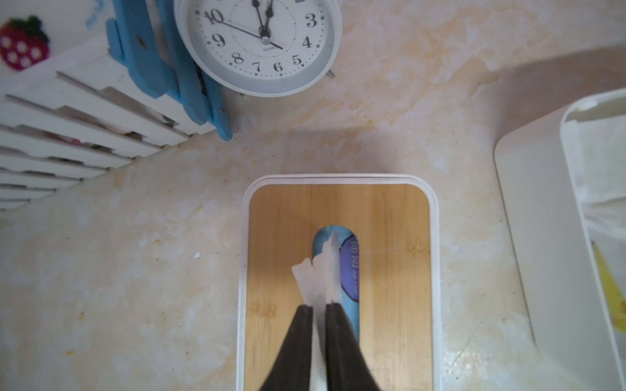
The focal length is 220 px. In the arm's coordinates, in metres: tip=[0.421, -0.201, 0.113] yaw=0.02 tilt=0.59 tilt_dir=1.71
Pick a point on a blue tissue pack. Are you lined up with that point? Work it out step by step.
Blue tissue pack: pixel (350, 267)
Going straight down, the gripper lands at: (318, 309)
Error right in the image ≈ 0.017 m
Error up in the image ≈ 0.013 m
Image right, in the arm's axes = (cos(yaw), sin(yaw)) = (cos(0.02), sin(0.02)) = (1.000, 0.020)
Image up, in the arm's axes = (-sin(yaw), cos(yaw)) = (-0.020, 1.000)
Move = error right * image right + error up * image up = 0.017 * (1.000, 0.020) + 0.013 * (-0.020, 1.000) = (0.017, 0.013) m
Target = tip + move = (0.421, -0.201) + (0.017, 0.013) = (0.438, -0.188) m
Distance to move = sqrt(0.017^2 + 0.013^2) = 0.021 m
Lined up (within 0.02 m)? 0.021 >= 0.02, so no
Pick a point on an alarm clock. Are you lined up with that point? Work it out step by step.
Alarm clock: pixel (260, 40)
Going straight down, the gripper lands at: (318, 309)
Error right in the image ≈ -0.041 m
Error up in the image ≈ 0.157 m
Image right, in the arm's axes = (cos(yaw), sin(yaw)) = (cos(0.02), sin(0.02)) = (1.000, 0.020)
Image up, in the arm's axes = (-sin(yaw), cos(yaw)) = (-0.020, 1.000)
Move = error right * image right + error up * image up = -0.041 * (1.000, 0.020) + 0.157 * (-0.020, 1.000) = (-0.044, 0.156) m
Target = tip + move = (0.421, -0.201) + (-0.044, 0.156) = (0.377, -0.045) m
Distance to move = sqrt((-0.044)^2 + 0.156^2) = 0.162 m
Lined up (within 0.02 m)? 0.162 >= 0.02, so no
